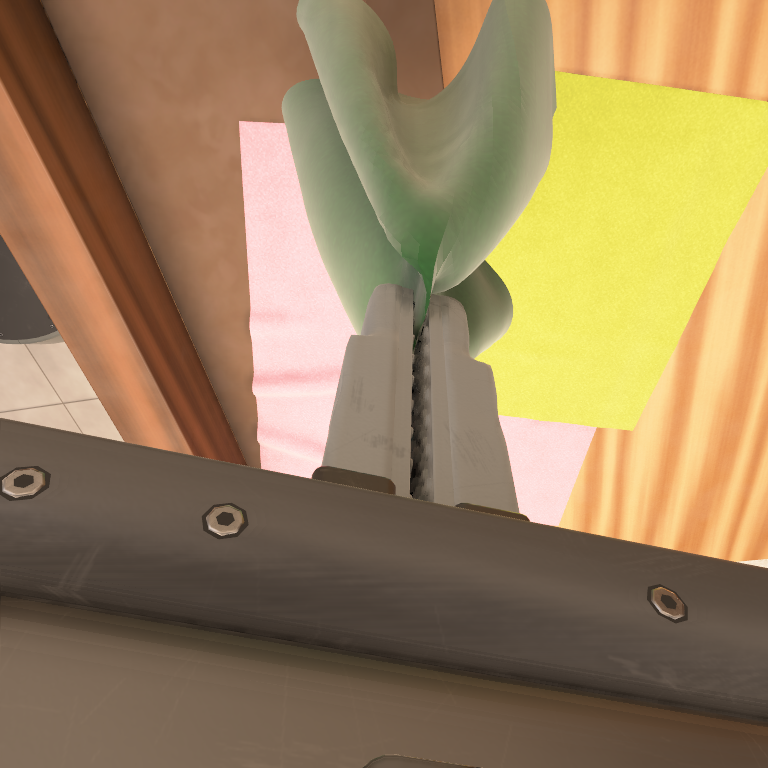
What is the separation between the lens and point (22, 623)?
4.6 centimetres

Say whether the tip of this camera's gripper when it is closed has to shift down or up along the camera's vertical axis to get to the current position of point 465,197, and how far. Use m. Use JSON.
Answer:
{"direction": "up", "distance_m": 0.032}

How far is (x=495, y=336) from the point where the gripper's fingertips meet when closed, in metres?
0.131

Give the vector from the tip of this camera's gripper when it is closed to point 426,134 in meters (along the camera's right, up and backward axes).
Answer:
(0.009, 0.083, -0.071)

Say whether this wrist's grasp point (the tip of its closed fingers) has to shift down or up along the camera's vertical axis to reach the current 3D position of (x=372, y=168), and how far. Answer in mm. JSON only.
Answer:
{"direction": "up", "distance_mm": 44}

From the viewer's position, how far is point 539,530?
0.068m

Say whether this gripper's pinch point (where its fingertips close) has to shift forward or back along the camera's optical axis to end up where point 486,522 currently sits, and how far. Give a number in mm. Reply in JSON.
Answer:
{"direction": "back", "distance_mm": 84}

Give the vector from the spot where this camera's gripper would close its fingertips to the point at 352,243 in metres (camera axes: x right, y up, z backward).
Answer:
(-0.018, 0.030, -0.033)

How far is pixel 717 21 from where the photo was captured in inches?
15.79

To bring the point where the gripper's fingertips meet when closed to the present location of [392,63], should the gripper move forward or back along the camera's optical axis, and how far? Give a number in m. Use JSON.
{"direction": "forward", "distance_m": 0.124}

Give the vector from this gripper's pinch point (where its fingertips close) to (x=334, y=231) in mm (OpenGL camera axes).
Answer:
(-25, 38, -47)

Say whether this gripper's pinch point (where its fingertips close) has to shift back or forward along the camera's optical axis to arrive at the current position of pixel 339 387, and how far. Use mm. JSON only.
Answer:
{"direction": "back", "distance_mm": 41}

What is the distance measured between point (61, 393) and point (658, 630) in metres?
1.724

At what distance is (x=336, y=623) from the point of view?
0.053m

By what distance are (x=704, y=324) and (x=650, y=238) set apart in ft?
0.378

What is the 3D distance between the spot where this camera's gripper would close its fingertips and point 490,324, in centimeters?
11.8

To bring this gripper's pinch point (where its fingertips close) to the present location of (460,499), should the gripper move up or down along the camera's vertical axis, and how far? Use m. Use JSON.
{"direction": "down", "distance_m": 0.035}

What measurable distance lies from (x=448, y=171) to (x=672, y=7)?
0.361m

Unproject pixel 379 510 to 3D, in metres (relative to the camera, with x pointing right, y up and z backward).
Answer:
(-0.001, -0.015, -0.065)

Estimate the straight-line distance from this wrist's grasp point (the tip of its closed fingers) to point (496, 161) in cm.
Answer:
5.4
